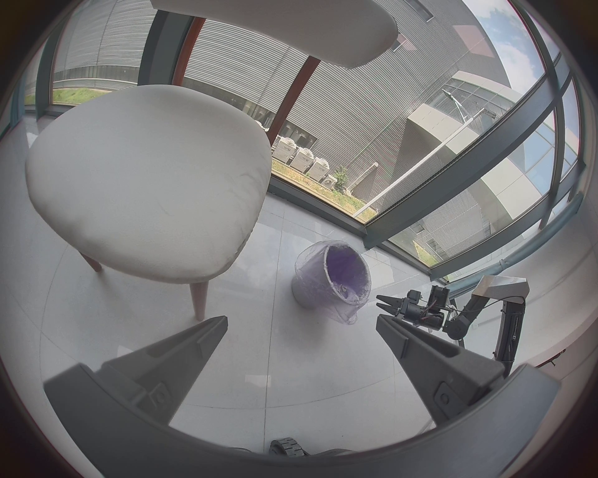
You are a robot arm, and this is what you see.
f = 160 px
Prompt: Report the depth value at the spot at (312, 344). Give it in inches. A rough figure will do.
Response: 22 inches

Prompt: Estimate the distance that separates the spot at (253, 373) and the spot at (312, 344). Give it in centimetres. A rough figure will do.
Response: 25 centimetres

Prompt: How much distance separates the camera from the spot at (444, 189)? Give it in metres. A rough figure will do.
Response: 0.65 metres

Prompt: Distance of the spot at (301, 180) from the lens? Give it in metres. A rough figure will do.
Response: 0.86 metres

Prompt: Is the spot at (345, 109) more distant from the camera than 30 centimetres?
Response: yes

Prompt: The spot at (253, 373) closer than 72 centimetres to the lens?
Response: yes

